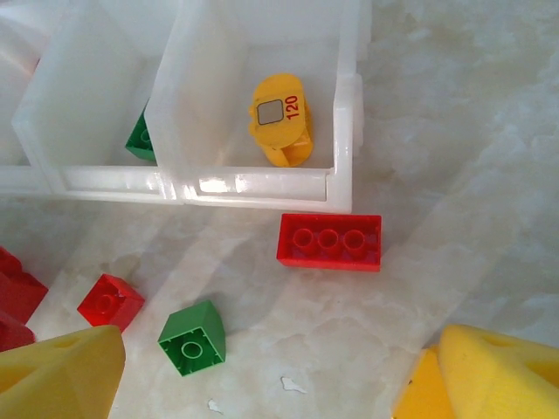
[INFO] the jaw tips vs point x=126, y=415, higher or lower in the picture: higher
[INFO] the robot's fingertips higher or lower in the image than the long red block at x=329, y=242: lower
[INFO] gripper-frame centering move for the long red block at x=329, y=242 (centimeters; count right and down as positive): (3.2, 3.9)
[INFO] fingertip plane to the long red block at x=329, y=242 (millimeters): 119
